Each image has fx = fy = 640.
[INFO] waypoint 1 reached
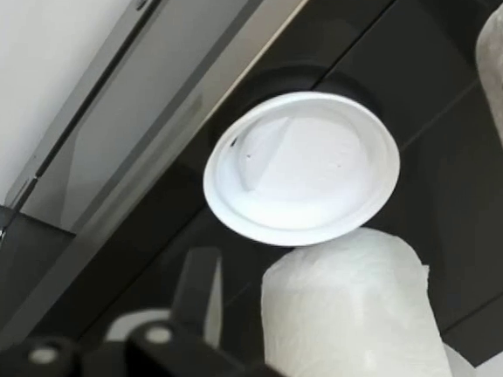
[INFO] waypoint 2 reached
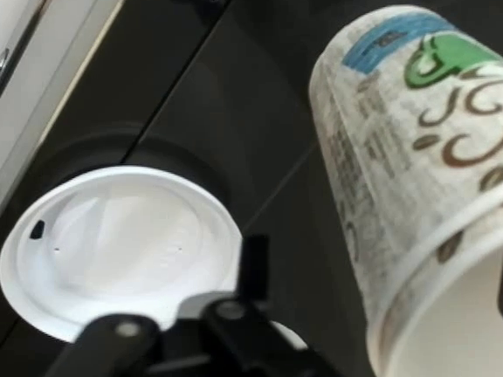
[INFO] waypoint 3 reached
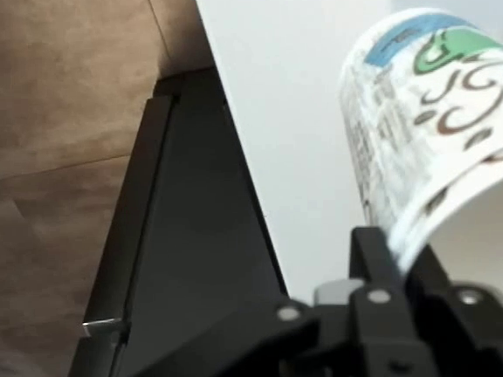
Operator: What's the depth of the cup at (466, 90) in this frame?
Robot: About 16.8 cm
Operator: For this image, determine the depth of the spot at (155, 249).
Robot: About 80.8 cm
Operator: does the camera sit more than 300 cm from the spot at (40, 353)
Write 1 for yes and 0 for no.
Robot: 0
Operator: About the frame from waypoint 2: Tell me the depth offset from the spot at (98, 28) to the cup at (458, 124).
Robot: About -6.6 cm
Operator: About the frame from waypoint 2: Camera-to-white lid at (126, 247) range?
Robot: About 26.3 cm
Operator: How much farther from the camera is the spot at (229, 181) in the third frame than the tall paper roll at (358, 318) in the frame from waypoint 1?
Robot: 57.1 cm
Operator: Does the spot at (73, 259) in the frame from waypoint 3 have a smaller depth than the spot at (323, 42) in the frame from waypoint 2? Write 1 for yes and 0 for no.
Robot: 0
